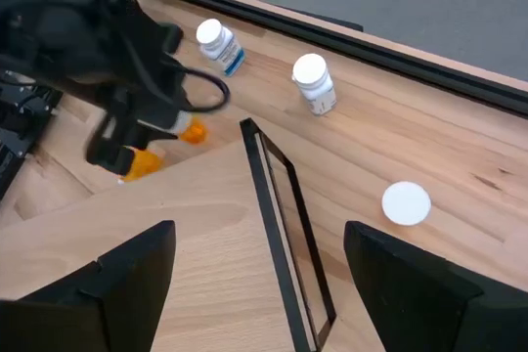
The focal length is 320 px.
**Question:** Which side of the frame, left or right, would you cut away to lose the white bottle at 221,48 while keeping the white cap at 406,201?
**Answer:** left

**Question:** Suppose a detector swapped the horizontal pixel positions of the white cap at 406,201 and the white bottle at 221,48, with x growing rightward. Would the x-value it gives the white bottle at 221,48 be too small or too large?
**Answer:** too large

